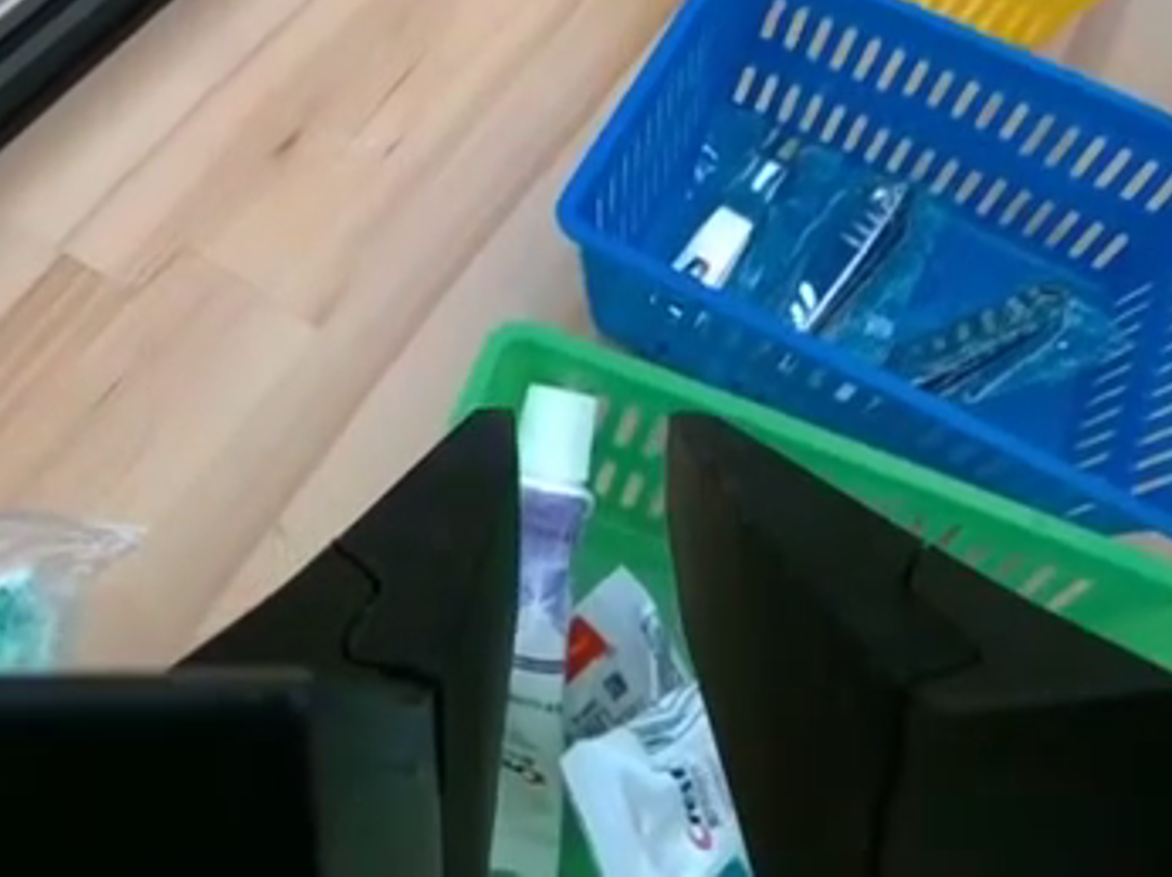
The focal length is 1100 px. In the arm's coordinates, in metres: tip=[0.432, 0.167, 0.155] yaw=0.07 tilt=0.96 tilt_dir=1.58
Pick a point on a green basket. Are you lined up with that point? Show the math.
Green basket: at (1102, 590)
Where the gripper would land, going straight down: (488, 781)
Error right in the picture ≈ 0.122 m
Error up in the picture ≈ 0.028 m
Picture right, in the arm's axes = (cos(yaw), sin(yaw)) = (cos(0.07), sin(0.07)) = (0.998, 0.070)
Picture up, in the arm's axes = (-sin(yaw), cos(yaw)) = (-0.070, 0.998)
Move = error right × picture right + error up × picture up = 0.122 × (0.998, 0.070) + 0.028 × (-0.070, 0.998) = (0.120, 0.036) m
Goal = tip + move = (0.432, 0.167) + (0.120, 0.036) = (0.552, 0.203) m
Length of the move = √(0.120² + 0.036²) = 0.125 m
Lined up (within 0.02 m)? 0.125 ≥ 0.02, so no
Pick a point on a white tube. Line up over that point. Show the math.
White tube: at (557, 546)
Where the gripper would land, going straight down: (488, 781)
Error right in the picture ≈ 0.010 m
Error up in the picture ≈ 0.035 m
Picture right, in the arm's axes = (cos(yaw), sin(yaw)) = (cos(0.07), sin(0.07)) = (0.998, 0.070)
Picture up, in the arm's axes = (-sin(yaw), cos(yaw)) = (-0.070, 0.998)
Move = error right × picture right + error up × picture up = 0.010 × (0.998, 0.070) + 0.035 × (-0.070, 0.998) = (0.008, 0.036) m
Goal = tip + move = (0.432, 0.167) + (0.008, 0.036) = (0.440, 0.203) m
Length of the move = √(0.008² + 0.036²) = 0.037 m
Lined up before the move (within 0.02 m)? 0.037 ≥ 0.02, so no
